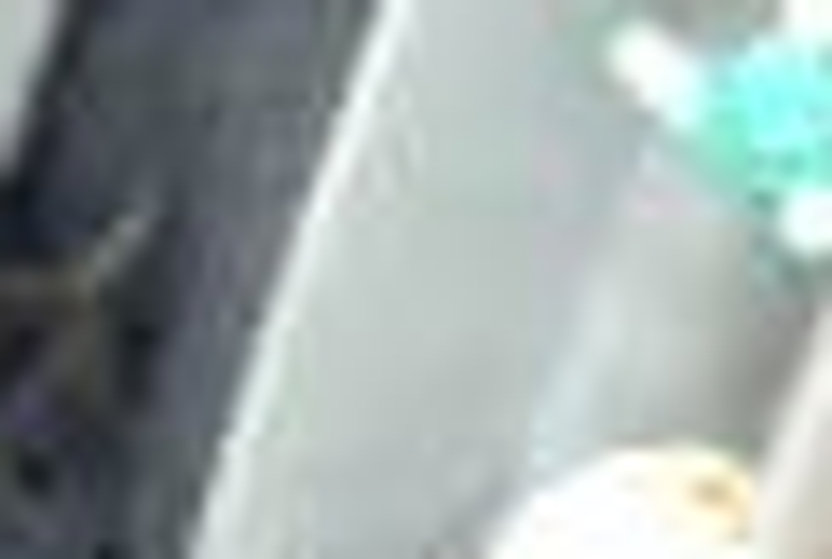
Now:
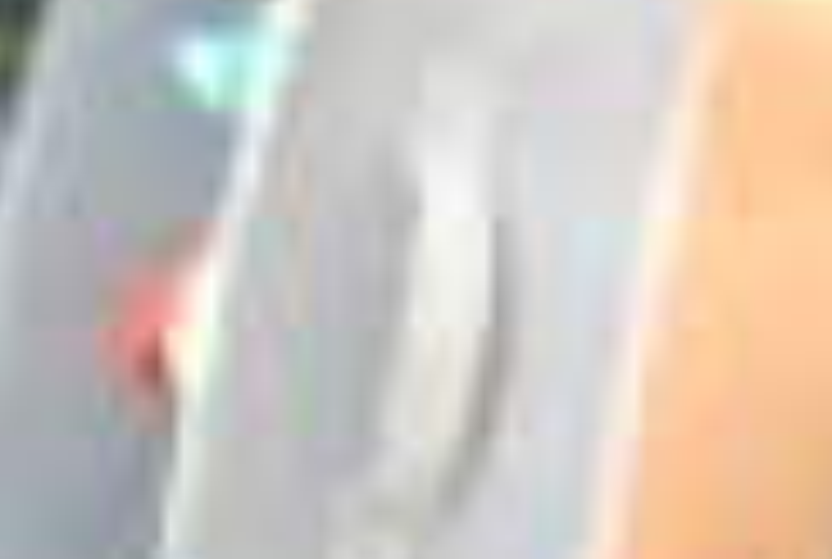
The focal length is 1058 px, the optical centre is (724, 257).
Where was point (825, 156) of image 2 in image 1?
out of view
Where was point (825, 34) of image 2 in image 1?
out of view
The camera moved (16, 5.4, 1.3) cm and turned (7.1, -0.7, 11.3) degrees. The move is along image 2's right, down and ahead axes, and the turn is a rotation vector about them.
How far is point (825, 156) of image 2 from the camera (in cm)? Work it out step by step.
Same point in image 1: out of view, so can't triangulate
Depth by eye: about 36.5 cm
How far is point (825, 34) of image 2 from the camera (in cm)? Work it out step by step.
Same point in image 1: out of view, so can't triangulate
Depth by eye: about 37.4 cm
